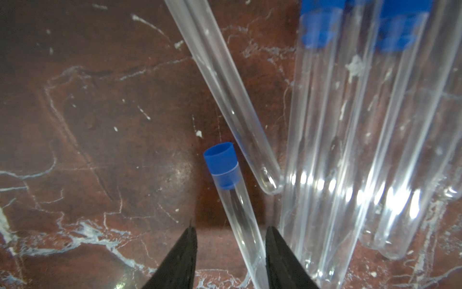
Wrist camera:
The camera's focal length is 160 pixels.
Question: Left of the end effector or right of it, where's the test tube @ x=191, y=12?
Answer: Left.

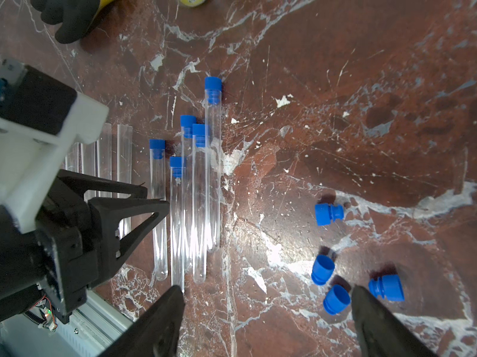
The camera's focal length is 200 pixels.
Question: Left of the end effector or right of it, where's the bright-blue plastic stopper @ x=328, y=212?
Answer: Right.

